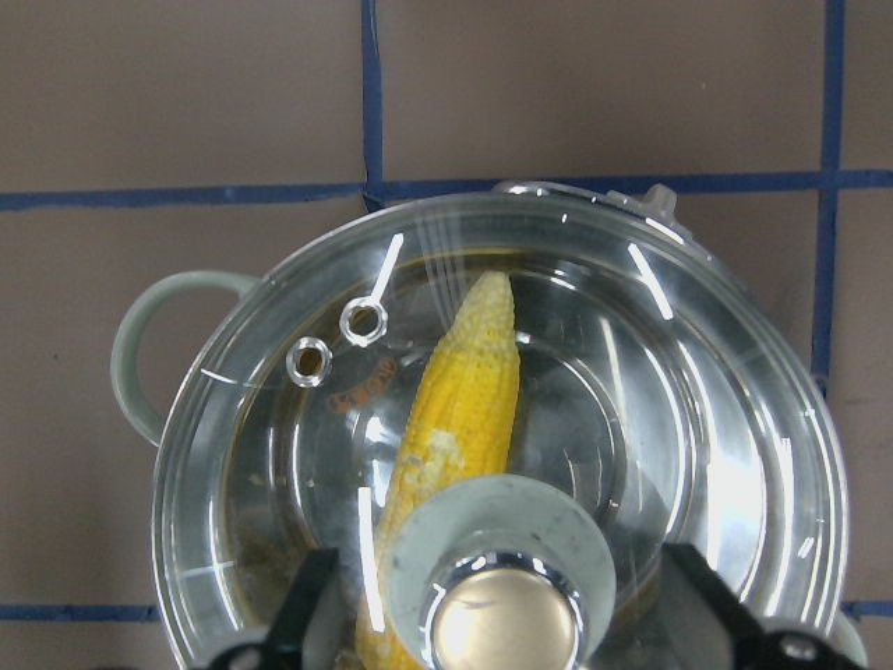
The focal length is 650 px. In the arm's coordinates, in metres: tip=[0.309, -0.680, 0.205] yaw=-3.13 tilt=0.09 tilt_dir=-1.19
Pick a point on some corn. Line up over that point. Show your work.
Corn: at (456, 436)
Where the gripper would land: (495, 554)
Offset right in the image ≈ -0.013 m
Offset up in the image ≈ 0.014 m
Image right, in the arm's axes = (cos(yaw), sin(yaw)) = (cos(-3.13), sin(-3.13)) = (-1.000, -0.012)
Image up, in the arm's axes = (-sin(yaw), cos(yaw)) = (0.012, -1.000)
Move = offset right × image right + offset up × image up = -0.013 × (-1.000, -0.012) + 0.014 × (0.012, -1.000) = (0.013, -0.014) m
Goal = tip + move = (0.309, -0.680) + (0.013, -0.014) = (0.322, -0.694) m
Distance to move = √(0.013² + (-0.014)²) = 0.019 m
Lined up to begin with (within 0.02 m)? 0.019 < 0.02, so yes
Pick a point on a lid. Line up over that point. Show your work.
Lid: at (667, 411)
Where the gripper would land: (495, 554)
Offset right in the image ≈ 0.082 m
Offset up in the image ≈ 0.017 m
Image right, in the arm's axes = (cos(yaw), sin(yaw)) = (cos(-3.13), sin(-3.13)) = (-1.000, -0.012)
Image up, in the arm's axes = (-sin(yaw), cos(yaw)) = (0.012, -1.000)
Move = offset right × image right + offset up × image up = 0.082 × (-1.000, -0.012) + 0.017 × (0.012, -1.000) = (-0.082, -0.018) m
Goal = tip + move = (0.309, -0.680) + (-0.082, -0.018) = (0.227, -0.698) m
Distance to move = √((-0.082)² + (-0.018)²) = 0.084 m
Lined up to begin with (within 0.02 m)? 0.084 ≥ 0.02, so no
